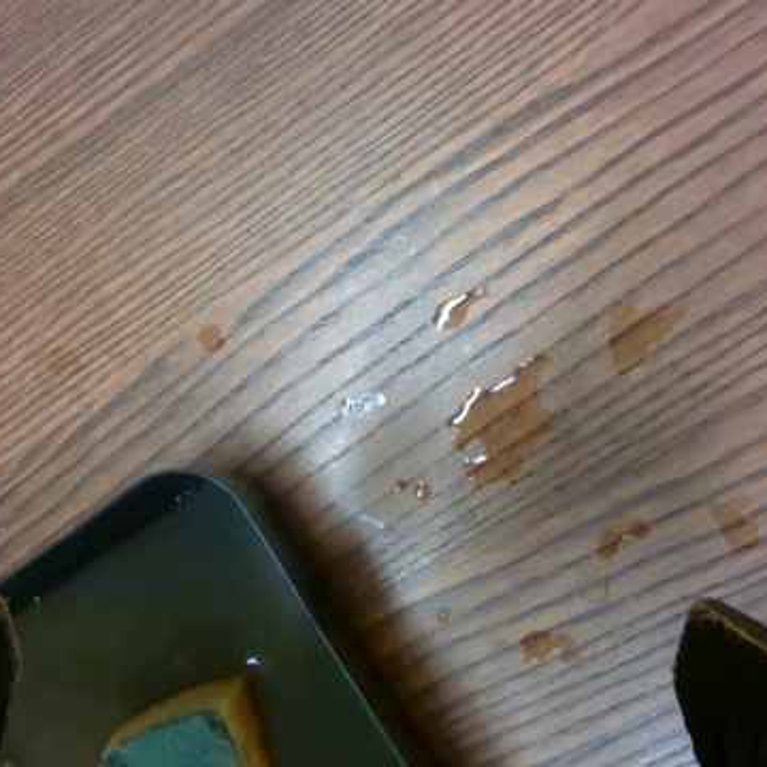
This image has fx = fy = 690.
**Question:** I need to center on the black tray at (167, 597). Shift left or right?
**Answer:** left

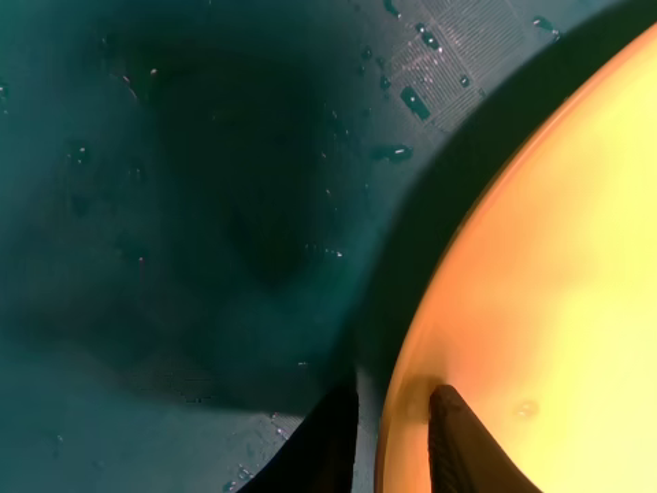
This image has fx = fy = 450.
**Question:** I need to center on the yellow plate at (620, 327). Shift left or right?
**Answer:** right

